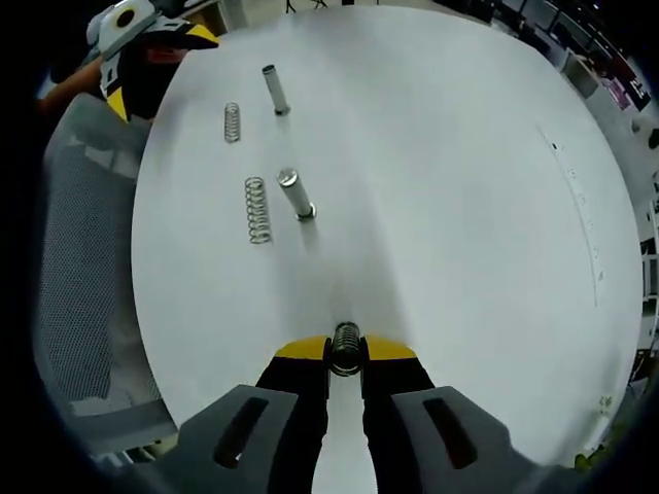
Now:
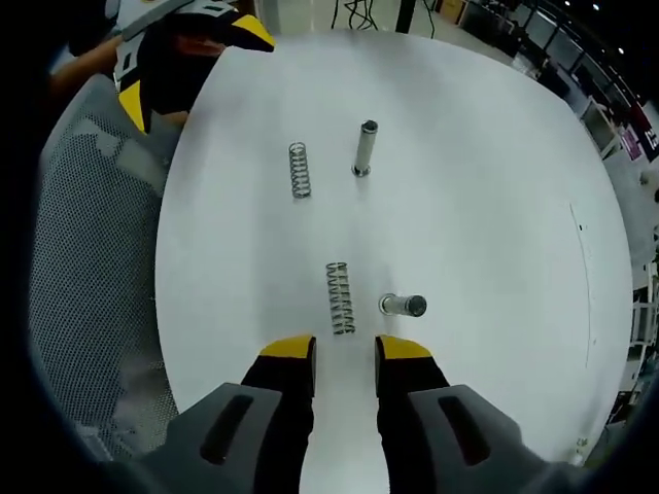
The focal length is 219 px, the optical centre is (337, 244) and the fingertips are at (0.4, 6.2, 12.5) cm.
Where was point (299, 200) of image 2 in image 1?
[231, 144]
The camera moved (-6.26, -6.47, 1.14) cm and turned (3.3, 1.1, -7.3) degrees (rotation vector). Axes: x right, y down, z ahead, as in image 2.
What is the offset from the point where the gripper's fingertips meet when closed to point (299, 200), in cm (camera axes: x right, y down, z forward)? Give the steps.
In image 1: (231, 144)
Lens distortion: too large to triangulate
Estimated depth ≈ 17.6 cm
Right of the camera ≈ -3.2 cm
Down from the camera ≈ -3.6 cm
From the fingertips = (right, down, depth) − fingertips = (-3.2, -3.6, 17.6) − (0.4, 6.2, 12.5) = (-3.6, -9.8, 5.1) cm
Between the fingers? no
